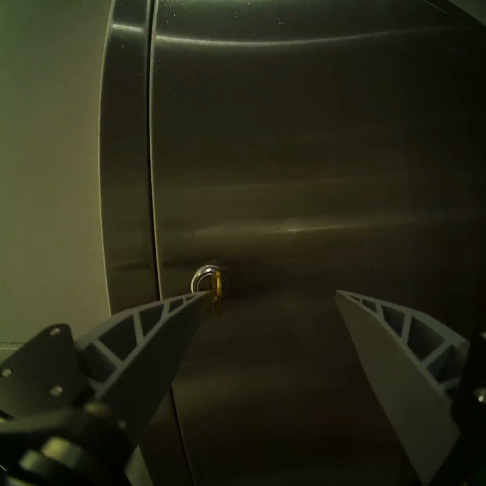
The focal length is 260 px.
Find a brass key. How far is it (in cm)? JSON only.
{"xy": [216, 292], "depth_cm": 13.6}
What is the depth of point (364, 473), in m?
0.176
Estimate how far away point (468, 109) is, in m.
0.223
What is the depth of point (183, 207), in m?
0.136
